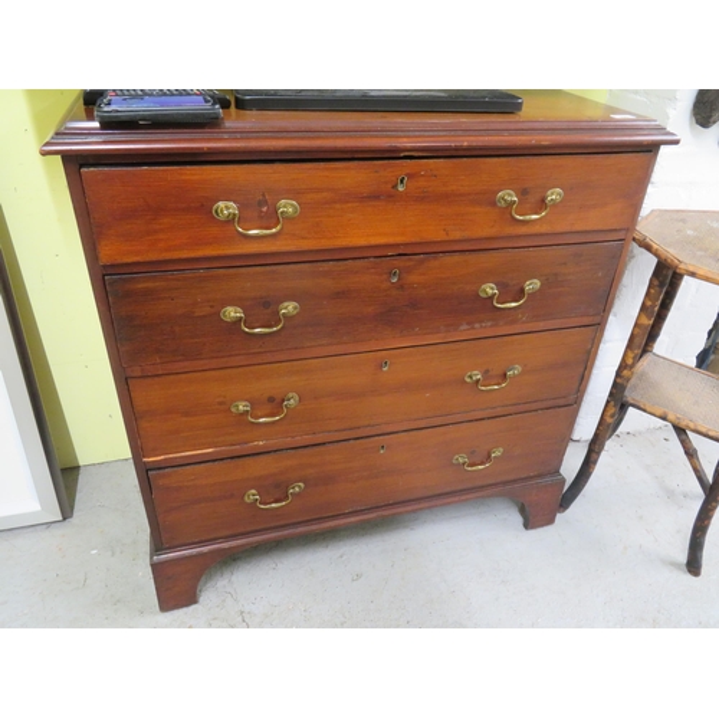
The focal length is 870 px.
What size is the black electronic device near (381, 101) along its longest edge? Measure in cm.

46 cm

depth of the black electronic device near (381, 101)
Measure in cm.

138 cm

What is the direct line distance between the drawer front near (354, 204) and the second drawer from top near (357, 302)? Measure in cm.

17 cm

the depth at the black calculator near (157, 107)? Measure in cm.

123 cm

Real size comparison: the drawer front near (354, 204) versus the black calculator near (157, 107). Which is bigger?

the drawer front

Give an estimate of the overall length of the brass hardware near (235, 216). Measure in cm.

12 cm

